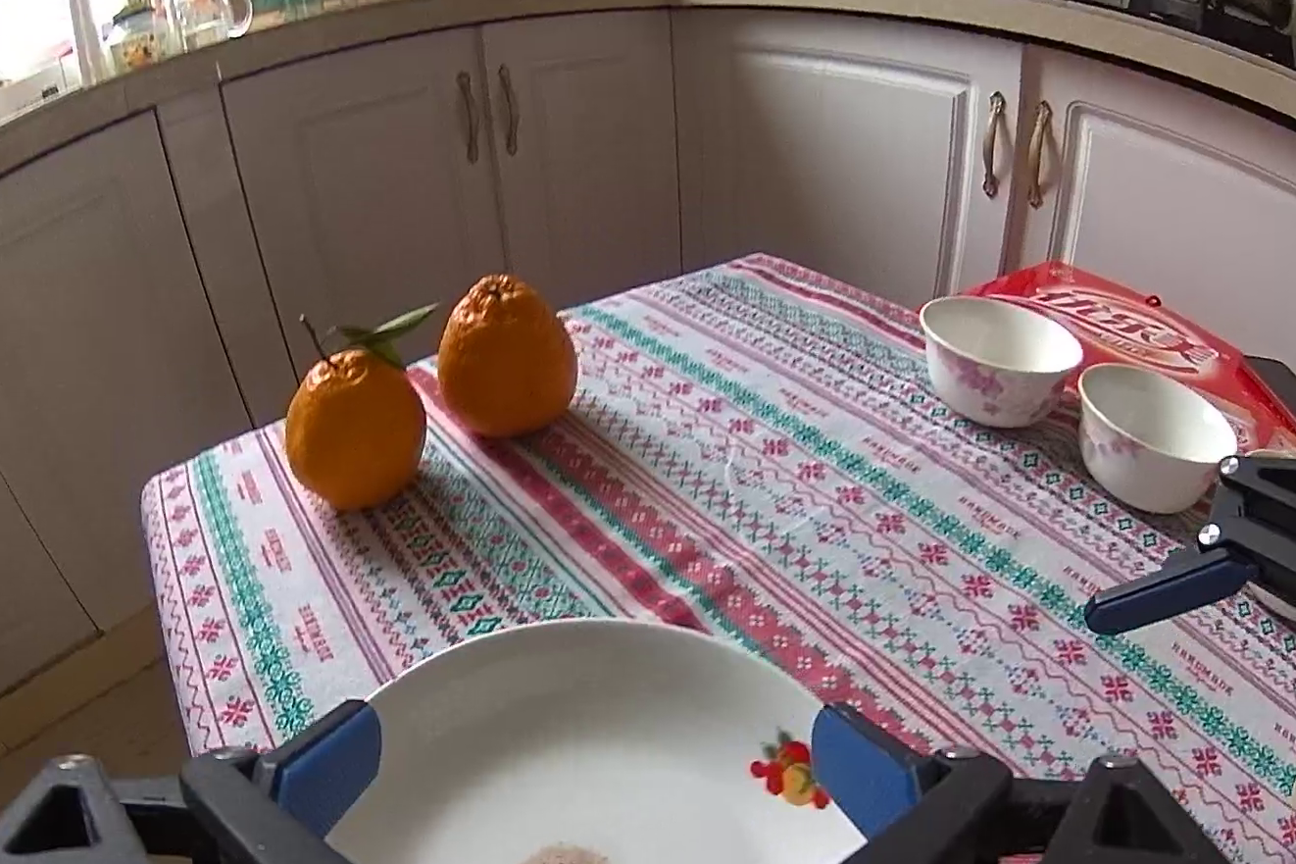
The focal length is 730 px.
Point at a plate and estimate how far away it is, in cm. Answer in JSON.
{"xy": [559, 766], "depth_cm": 24.2}
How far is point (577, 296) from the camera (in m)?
1.235
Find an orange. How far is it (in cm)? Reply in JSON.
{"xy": [505, 354], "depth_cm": 38.2}
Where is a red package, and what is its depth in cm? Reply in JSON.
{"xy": [1121, 323], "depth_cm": 55.0}
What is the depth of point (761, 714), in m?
0.231
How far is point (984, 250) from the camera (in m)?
0.826
